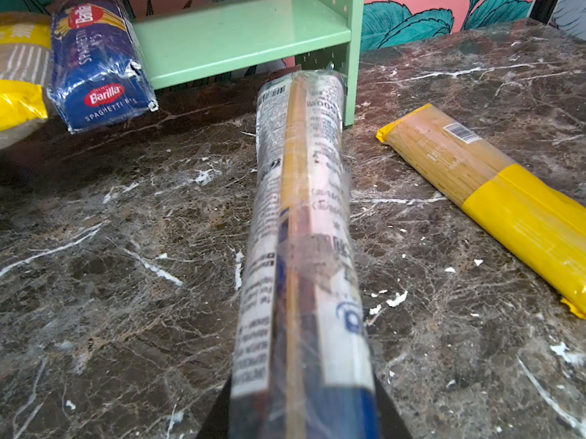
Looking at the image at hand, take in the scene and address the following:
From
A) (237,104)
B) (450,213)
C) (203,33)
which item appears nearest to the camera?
(450,213)

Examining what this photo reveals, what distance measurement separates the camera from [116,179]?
393mm

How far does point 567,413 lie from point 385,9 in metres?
0.629

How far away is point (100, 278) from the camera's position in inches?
11.87

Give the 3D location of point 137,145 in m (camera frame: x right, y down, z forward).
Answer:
(-0.224, -0.102, 0.437)

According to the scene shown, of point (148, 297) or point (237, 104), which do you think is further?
point (237, 104)

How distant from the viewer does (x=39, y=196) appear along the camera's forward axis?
387mm

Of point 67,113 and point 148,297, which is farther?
point 148,297

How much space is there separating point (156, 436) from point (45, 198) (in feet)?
1.042

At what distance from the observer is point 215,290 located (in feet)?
0.923

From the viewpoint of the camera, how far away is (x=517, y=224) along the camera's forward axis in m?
0.262

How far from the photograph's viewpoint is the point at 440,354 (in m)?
0.228

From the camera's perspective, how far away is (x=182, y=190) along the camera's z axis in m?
0.369

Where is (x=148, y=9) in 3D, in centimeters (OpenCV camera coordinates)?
(-23.3, -31.8, 47.7)

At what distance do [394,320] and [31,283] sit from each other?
1.137ft

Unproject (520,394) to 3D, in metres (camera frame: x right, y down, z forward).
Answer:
(0.157, 0.113, 0.207)

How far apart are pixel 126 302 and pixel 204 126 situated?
0.265 m

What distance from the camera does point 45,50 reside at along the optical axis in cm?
28.3

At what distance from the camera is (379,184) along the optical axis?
0.345 metres

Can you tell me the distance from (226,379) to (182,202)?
0.196 m

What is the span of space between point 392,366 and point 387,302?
0.048m

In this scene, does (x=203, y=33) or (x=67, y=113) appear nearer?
(x=67, y=113)

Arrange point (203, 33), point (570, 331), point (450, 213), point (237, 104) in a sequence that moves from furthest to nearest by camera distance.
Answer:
point (237, 104), point (203, 33), point (450, 213), point (570, 331)
